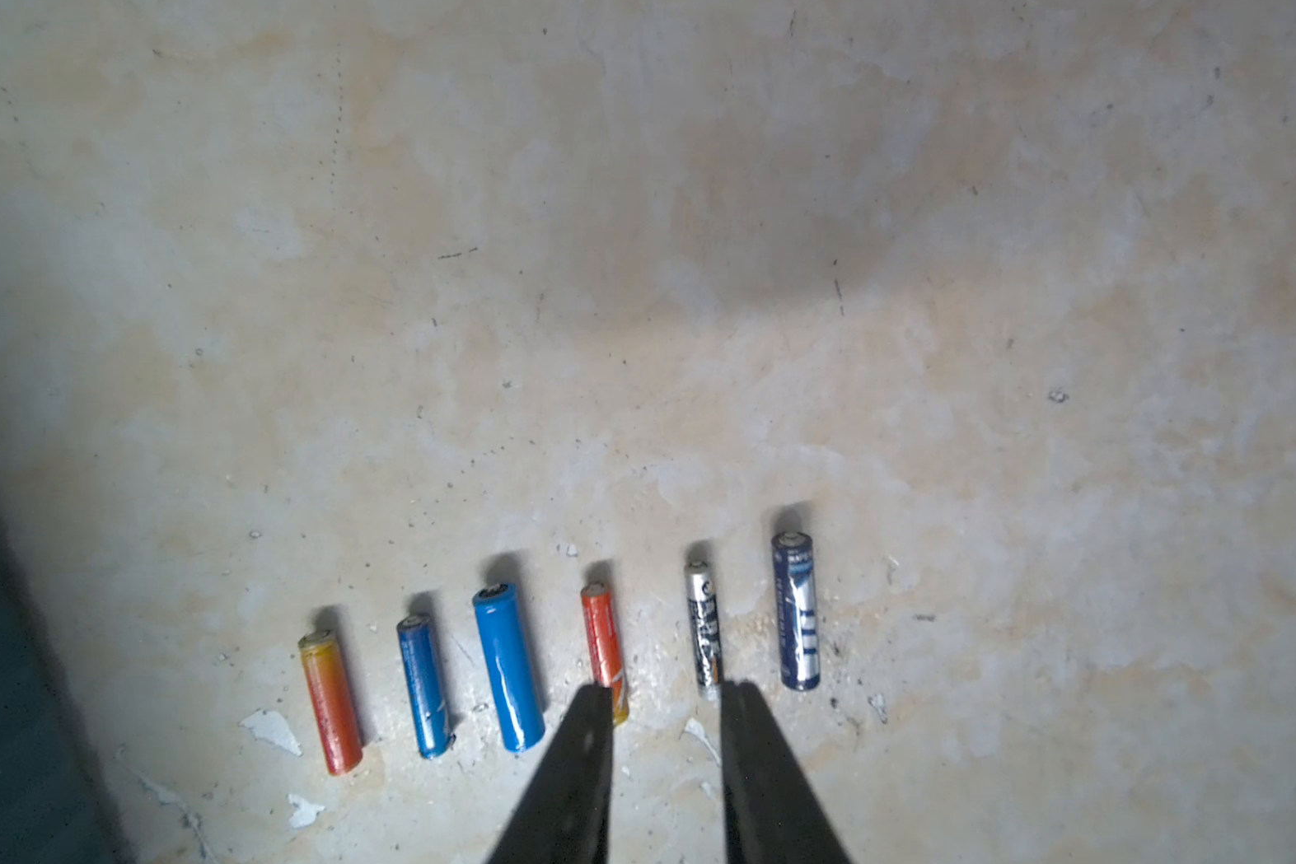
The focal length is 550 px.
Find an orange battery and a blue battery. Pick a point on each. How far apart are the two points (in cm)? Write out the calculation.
Orange battery: at (322, 649), depth ≈ 17.5 cm
Blue battery: at (498, 614), depth ≈ 17.5 cm
Offset in the image plane ≈ 5.7 cm
Depth offset = 17.5 - 17.5 = 0.0 cm
Straight-line distance = √(offset in the image plane² + depth offset²) = √(5.7² + 0.0²) = 5.7 cm
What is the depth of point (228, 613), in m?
0.181
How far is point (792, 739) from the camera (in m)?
0.200
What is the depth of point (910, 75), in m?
0.181
